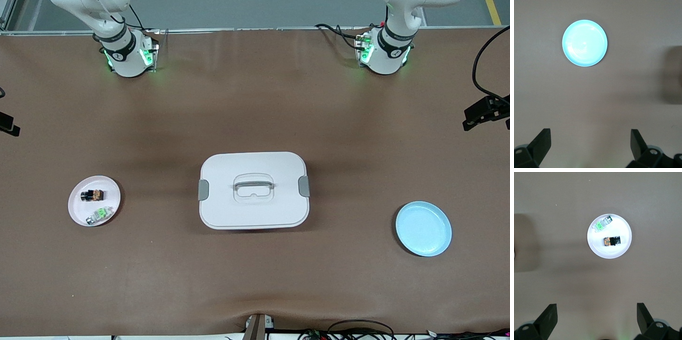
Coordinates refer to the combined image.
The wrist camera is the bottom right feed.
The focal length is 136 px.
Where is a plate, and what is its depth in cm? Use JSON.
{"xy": [613, 250], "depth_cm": 58.9}
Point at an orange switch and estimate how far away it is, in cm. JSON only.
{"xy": [611, 241], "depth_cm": 55.6}
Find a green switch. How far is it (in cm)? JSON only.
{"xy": [602, 224], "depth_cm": 54.0}
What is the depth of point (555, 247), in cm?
59.8
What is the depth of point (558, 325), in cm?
68.8
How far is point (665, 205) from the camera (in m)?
0.541
